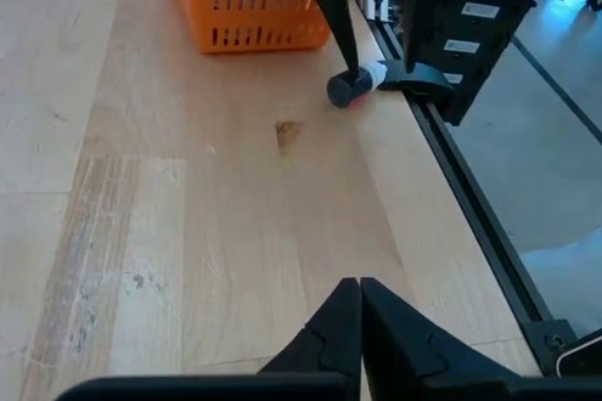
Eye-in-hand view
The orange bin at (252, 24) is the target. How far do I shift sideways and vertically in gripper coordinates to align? 52 mm left, then 88 mm up
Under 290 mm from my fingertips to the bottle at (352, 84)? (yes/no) Yes
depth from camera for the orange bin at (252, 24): About 243 mm
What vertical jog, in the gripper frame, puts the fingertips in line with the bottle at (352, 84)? 53 mm up
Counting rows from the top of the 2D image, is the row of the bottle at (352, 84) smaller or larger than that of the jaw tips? Smaller
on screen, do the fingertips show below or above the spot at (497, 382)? Above
